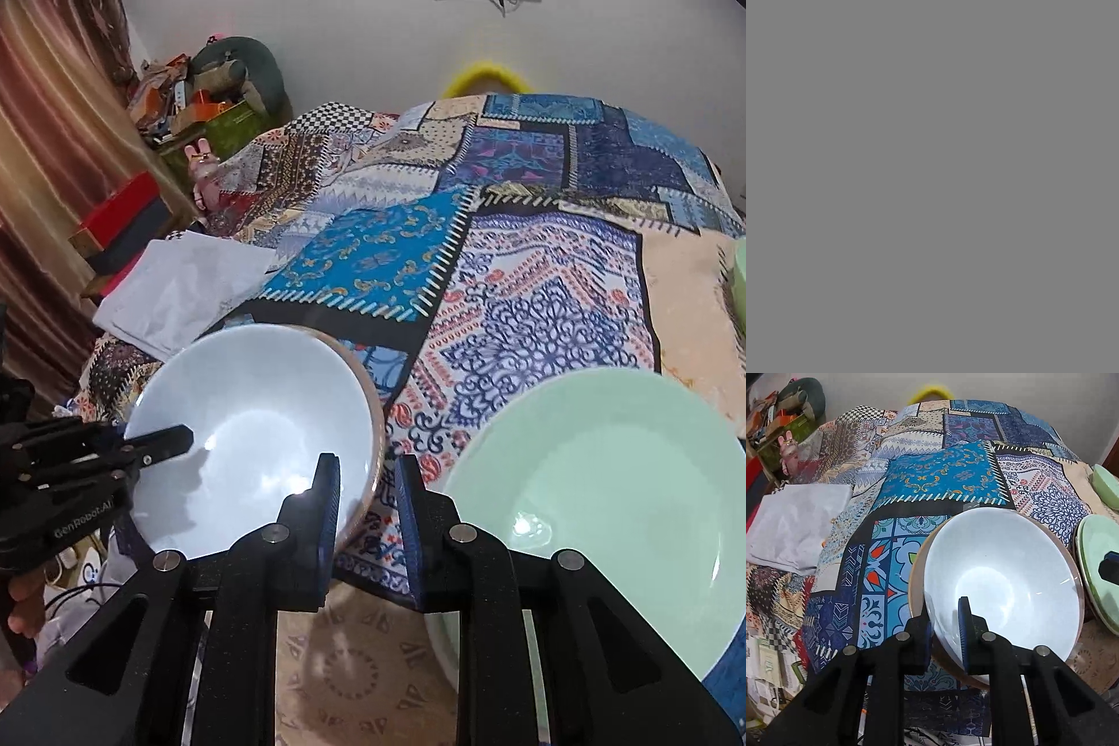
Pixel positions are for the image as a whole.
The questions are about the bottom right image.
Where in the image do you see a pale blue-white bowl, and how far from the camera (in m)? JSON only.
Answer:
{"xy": [1005, 573], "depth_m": 0.155}

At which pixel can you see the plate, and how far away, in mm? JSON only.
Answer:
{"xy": [1099, 541], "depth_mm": 175}

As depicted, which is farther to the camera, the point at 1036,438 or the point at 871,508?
the point at 1036,438

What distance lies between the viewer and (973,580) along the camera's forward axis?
14.7 cm

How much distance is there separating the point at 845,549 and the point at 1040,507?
28.1 cm

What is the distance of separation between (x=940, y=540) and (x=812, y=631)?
0.192 meters

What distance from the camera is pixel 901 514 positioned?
218 millimetres

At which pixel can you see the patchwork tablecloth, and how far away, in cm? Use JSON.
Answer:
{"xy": [942, 475], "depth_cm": 25.0}

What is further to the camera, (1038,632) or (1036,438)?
(1036,438)

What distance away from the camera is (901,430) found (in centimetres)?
45.0

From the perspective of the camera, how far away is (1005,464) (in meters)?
0.275

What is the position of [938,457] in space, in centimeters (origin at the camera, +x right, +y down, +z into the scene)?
(0.7, -18.3, 27.8)

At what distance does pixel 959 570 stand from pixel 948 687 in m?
0.107

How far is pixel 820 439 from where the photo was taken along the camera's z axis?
1.728ft

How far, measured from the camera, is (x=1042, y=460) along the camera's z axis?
264mm

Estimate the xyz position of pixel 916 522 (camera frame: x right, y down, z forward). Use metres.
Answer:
(-0.020, -0.044, 0.210)

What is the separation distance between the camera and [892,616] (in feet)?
0.529

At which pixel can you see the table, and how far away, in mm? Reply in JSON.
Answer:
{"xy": [1079, 474], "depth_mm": 272}

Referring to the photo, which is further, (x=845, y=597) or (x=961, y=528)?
(x=845, y=597)

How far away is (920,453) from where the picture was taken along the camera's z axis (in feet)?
1.335
